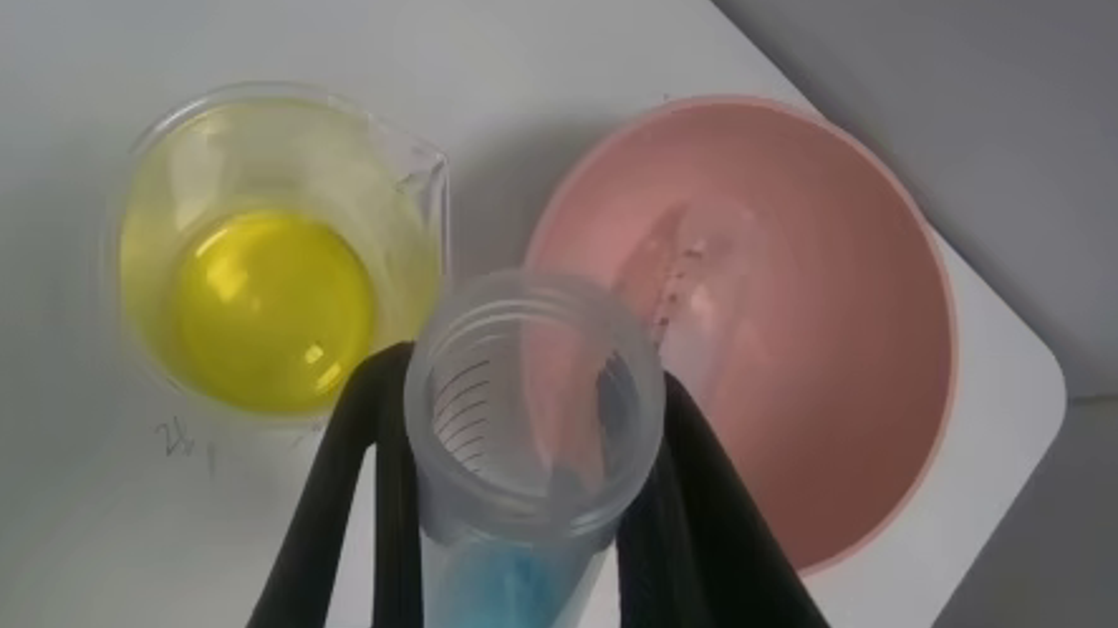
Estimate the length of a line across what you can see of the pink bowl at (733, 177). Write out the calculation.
Actual span ≈ 14.4 cm
Edges: (628, 126), (926, 465)
Span in the image = √((926 - 628)² + (465 - 126)²) = 451 px
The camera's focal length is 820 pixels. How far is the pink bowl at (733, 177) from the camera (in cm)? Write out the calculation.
Depth = focal length × actual span / span in the image = 820 × 14.4 / 451 = 26.2 cm
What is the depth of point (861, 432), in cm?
28.1
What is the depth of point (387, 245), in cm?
29.4
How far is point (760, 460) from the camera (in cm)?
30.0
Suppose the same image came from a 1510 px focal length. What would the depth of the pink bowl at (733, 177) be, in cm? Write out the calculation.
Depth = focal length × actual span / span in the image = 1510 × 14.4 / 451 = 48.2 cm
